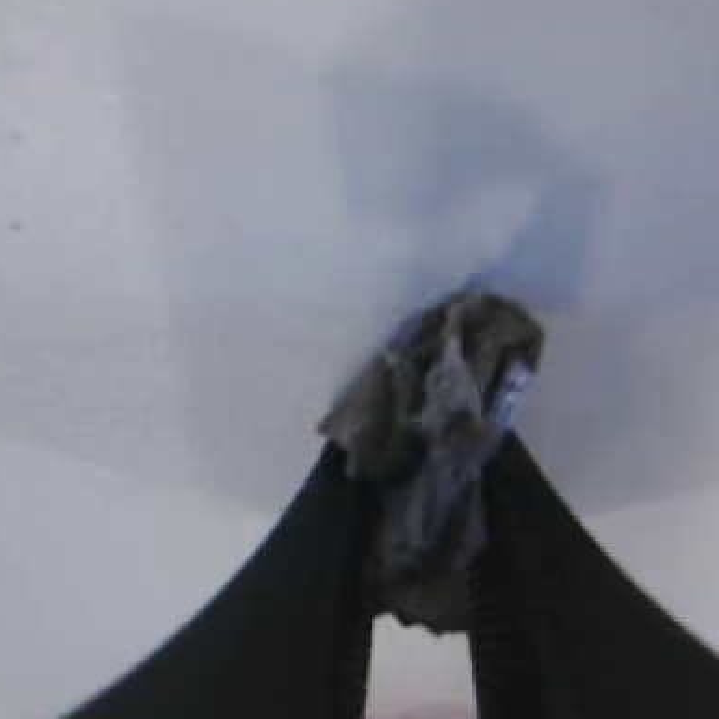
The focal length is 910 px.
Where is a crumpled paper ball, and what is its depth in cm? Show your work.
Location: (439, 415)
Edges: (372, 596), (458, 290)
Apparent span = sqrt((458 - 372)^2 + (596 - 290)^2) = 318 px
True span ≈ 3.5 cm
Depth = focal length * true span / apparent span = 910 * 3.5 / 318 = 10.0 cm
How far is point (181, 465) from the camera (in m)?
0.120
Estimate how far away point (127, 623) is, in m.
0.138
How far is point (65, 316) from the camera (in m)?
0.109
